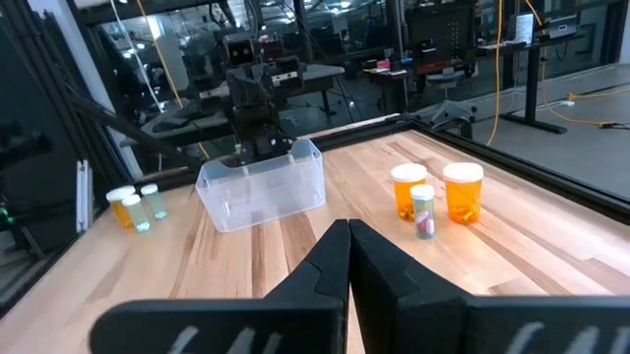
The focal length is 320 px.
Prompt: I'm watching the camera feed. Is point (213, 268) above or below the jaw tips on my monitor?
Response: Below

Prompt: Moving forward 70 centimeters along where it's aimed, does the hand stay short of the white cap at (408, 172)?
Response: No

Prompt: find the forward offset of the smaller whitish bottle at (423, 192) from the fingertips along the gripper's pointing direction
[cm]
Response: Around 24.0 centimeters

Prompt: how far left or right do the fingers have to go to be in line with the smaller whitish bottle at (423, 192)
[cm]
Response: Right: 10.5 centimeters

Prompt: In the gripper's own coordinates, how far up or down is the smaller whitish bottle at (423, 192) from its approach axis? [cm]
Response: Down: 8.9 centimeters

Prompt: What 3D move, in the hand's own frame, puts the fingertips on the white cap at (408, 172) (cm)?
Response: Right: 9.9 centimeters, down: 8.3 centimeters, forward: 29.1 centimeters

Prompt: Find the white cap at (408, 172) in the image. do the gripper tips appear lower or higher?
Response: Lower

